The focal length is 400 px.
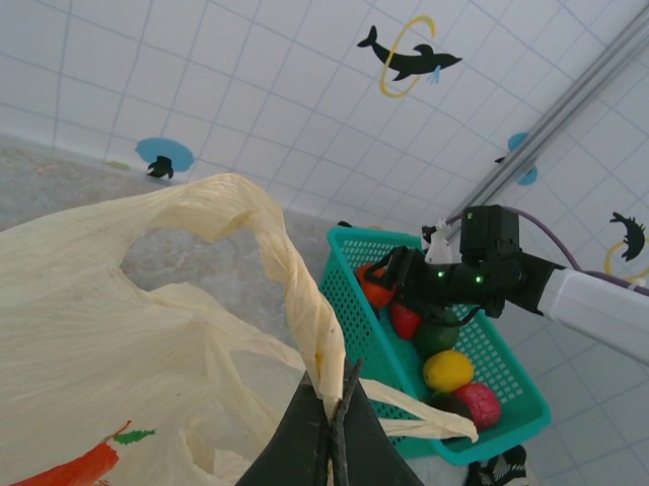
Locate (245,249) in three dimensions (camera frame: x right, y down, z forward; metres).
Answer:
(-0.123, 0.007, 0.634)

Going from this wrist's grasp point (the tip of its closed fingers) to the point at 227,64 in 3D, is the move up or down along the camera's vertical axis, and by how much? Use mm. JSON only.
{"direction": "up", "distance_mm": 295}

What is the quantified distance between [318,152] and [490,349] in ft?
1.448

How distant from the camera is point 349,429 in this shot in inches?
2.48

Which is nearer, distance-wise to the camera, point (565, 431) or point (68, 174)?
point (68, 174)

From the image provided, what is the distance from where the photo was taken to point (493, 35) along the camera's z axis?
0.634m

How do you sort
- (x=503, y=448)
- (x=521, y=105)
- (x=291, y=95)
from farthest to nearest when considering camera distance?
(x=521, y=105), (x=291, y=95), (x=503, y=448)

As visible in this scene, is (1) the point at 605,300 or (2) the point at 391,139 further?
(2) the point at 391,139

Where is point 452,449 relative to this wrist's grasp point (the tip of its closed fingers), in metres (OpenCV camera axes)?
(0.145, 0.197, 0.349)

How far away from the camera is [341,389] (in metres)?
0.076

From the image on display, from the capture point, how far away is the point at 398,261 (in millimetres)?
572

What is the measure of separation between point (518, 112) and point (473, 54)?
177 millimetres

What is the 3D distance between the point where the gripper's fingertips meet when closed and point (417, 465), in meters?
0.504

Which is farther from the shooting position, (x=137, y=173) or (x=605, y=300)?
(x=137, y=173)

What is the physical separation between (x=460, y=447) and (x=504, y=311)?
0.412 m

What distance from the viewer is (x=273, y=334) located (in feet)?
1.782

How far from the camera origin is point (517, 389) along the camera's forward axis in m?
0.587

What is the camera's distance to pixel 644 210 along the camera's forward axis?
2.061 feet

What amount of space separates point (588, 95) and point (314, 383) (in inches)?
33.84

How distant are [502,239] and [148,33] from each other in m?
0.527

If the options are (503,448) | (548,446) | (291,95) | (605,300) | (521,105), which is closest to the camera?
(605,300)

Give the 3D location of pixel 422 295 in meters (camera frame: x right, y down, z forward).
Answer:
(0.138, 0.070, 0.555)

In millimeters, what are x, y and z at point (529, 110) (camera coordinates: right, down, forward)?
(397, -258, 757)

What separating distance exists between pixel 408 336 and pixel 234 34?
52.9cm

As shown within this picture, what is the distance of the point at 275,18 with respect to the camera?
1.782 ft

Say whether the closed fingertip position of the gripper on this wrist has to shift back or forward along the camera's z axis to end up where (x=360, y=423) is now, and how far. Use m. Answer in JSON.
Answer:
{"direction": "back", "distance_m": 0.031}

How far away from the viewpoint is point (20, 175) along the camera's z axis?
51.4cm
